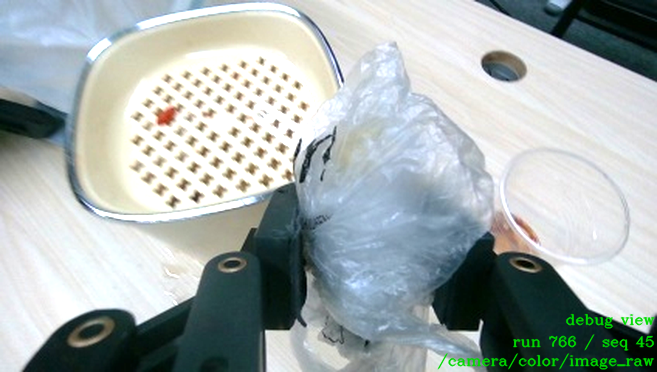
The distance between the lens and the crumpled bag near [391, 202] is 7.7 centimetres.
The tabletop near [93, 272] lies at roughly 26.2 centimetres from the camera.
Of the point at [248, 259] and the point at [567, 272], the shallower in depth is the point at [248, 259].
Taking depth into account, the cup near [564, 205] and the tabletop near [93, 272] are 39.5 centimetres apart.
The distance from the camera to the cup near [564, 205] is 29.2 centimetres.
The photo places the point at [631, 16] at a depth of 81.0 centimetres.
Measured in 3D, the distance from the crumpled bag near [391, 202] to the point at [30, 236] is 32.9 centimetres.
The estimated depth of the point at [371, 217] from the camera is 7.8 centimetres.
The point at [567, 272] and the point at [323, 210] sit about 27.2 centimetres from each other.
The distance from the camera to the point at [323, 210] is 8.2 centimetres.
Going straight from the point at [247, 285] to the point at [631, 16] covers 114.0 centimetres.
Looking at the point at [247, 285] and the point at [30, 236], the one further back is the point at [30, 236].
